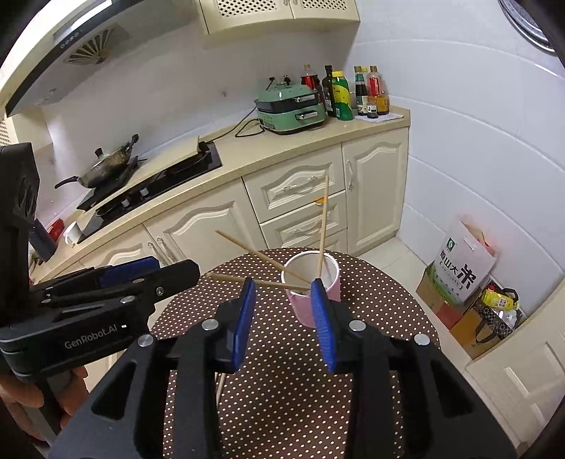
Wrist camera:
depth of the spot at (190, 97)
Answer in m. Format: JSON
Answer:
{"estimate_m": 0.928}
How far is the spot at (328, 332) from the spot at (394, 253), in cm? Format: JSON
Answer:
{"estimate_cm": 133.2}
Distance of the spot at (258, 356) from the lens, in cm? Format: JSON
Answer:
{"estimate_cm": 31.3}
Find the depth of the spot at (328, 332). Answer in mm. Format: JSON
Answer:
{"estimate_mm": 80}
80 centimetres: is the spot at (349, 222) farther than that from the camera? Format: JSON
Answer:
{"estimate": true}
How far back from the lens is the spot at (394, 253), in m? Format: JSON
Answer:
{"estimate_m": 1.220}
